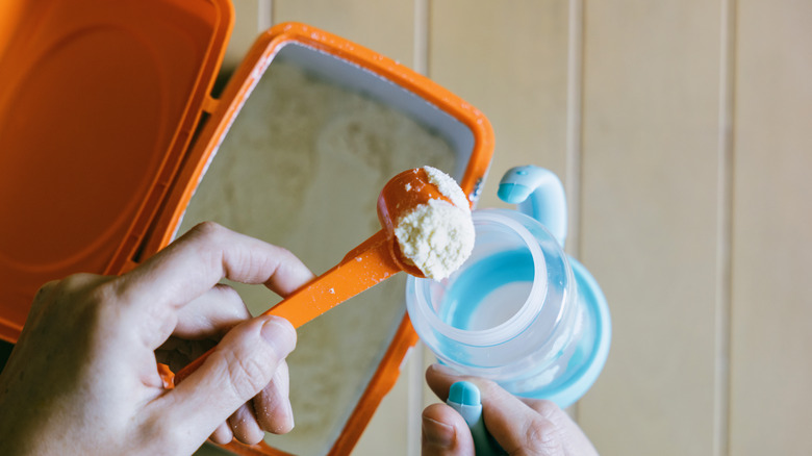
The estimated width of the scoop handle seen at (x=329, y=288) is 11 millimetres.
The object referred to as the bottle opening seen at (x=488, y=285) is roughly 57 millimetres long.
In camera coordinates, the scoop handle seen at (x=329, y=288) has a depth of 258 millimetres.
